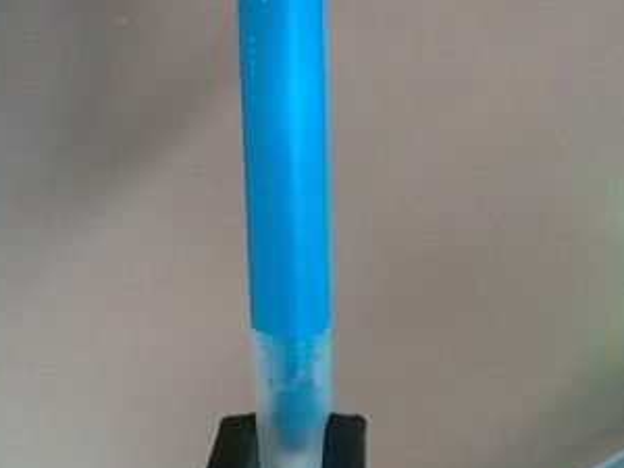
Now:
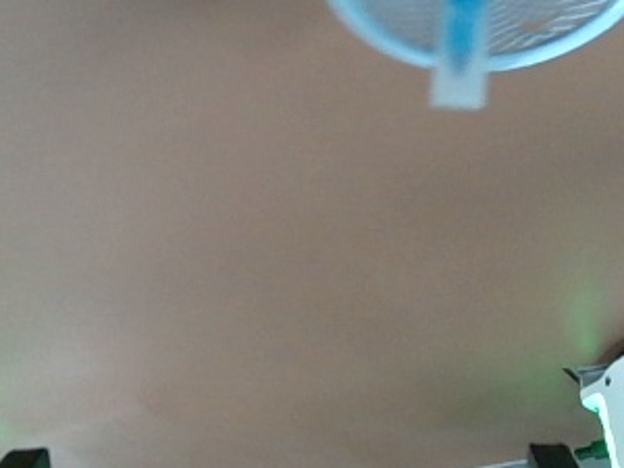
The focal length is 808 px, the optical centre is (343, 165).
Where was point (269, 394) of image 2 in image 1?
hidden
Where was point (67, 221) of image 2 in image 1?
[86, 255]
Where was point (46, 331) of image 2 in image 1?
[78, 437]
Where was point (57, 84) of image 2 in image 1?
[52, 39]
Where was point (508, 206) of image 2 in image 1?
[587, 81]
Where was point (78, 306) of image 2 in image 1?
[112, 385]
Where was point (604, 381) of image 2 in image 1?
out of view
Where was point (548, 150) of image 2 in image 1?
out of view
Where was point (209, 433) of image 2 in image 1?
out of view
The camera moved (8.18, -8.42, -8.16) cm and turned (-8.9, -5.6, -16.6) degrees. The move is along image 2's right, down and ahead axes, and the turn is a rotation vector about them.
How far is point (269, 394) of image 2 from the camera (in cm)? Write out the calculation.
Match in image 1: hidden, so can't triangulate
Depth by eye ≈ 70.2 cm
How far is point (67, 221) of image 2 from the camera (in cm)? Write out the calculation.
Match in image 1: (86, 255)
Lens distortion: small
Corrected for the turn = (86, 255) rotated by (8.9, 5.6, 16.6) degrees = (173, 66)
Disparity in y = 66 - 221 = -155 px
Pixels from centre = 66 - 165 = -99 px
Depth = (focal length * move down - pixels from centre * move ahead) / disparity = (808 * (-8.42) - (-99) * (-8.16)) / (-155) = (-6803.36 - 807.84) / (-155) = -7611.2 / (-155) = 49.1 cm
